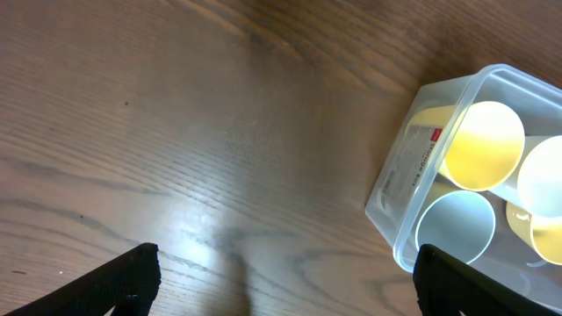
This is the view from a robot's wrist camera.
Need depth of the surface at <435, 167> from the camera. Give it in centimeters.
22.8 centimeters
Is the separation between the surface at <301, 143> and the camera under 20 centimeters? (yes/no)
no
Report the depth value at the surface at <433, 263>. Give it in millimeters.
81 millimeters
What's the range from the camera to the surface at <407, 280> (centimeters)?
36.3 centimeters
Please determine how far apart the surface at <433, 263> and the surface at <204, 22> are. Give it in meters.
0.280 meters
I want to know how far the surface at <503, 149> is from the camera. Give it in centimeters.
24.9 centimeters
